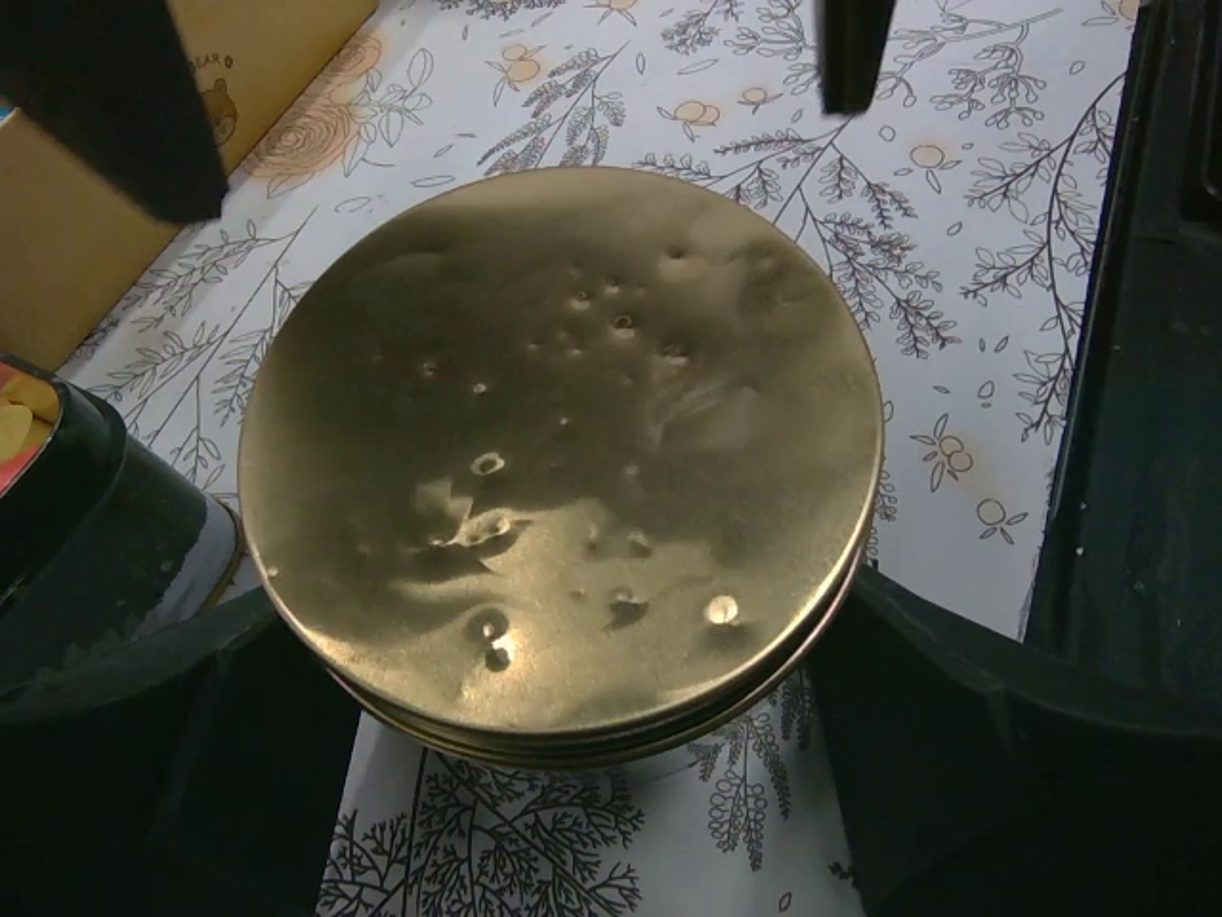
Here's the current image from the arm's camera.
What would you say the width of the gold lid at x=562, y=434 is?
7.9cm
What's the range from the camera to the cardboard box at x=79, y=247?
19.7cm
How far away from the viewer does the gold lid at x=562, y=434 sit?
9.2cm
